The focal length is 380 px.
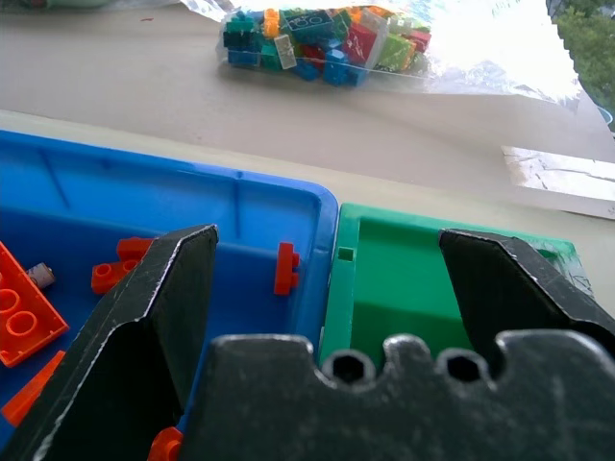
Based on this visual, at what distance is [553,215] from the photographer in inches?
12.09

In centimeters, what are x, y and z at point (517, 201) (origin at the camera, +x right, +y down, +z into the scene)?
(18.0, -2.4, 31.5)

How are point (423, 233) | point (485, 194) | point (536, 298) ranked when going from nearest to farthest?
point (536, 298)
point (423, 233)
point (485, 194)

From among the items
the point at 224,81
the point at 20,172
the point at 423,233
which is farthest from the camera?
the point at 224,81

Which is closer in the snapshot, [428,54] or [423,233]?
[423,233]

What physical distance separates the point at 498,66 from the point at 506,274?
0.357 metres

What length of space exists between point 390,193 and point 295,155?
0.294 ft

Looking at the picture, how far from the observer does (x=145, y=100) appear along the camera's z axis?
14.46 inches

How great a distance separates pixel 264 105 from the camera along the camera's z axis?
0.383 m

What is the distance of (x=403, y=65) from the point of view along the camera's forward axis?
362 mm

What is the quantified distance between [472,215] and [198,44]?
0.369 metres

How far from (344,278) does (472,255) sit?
0.085 metres

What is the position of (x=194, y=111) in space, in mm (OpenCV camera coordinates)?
(-104, -114, 363)

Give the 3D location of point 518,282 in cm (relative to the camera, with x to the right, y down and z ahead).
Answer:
(3.9, 0.9, 6.8)

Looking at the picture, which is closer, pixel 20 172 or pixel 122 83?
pixel 20 172

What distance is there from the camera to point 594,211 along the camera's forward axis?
31.6 cm

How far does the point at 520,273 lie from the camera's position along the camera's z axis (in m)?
0.067

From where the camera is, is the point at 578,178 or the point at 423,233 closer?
the point at 423,233

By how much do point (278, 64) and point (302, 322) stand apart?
330mm

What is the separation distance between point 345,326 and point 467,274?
7.3cm

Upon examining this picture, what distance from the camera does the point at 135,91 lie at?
376mm

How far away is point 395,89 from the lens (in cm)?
37.0

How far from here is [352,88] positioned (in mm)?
420
